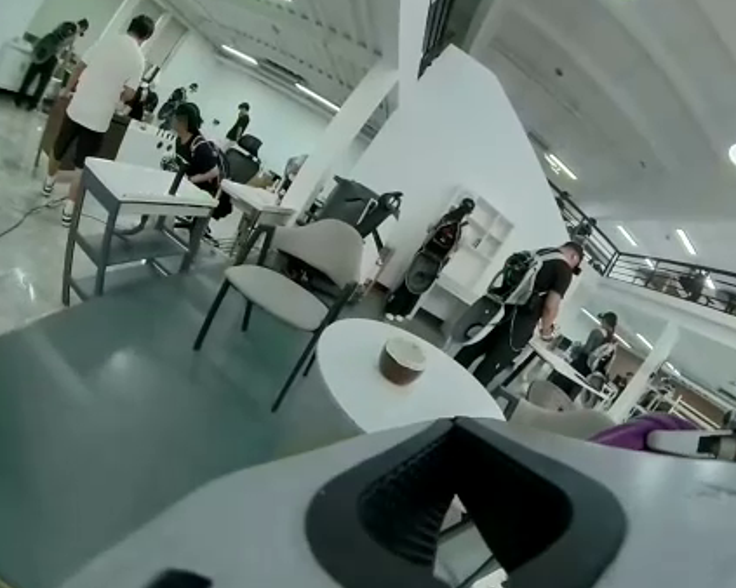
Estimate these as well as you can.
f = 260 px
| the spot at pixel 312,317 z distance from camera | 46.0 in |
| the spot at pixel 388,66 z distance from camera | 96.1 in |
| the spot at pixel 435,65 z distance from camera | 122.8 in |
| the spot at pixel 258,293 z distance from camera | 42.8 in |
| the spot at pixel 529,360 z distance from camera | 76.9 in |
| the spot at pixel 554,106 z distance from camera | 182.2 in |
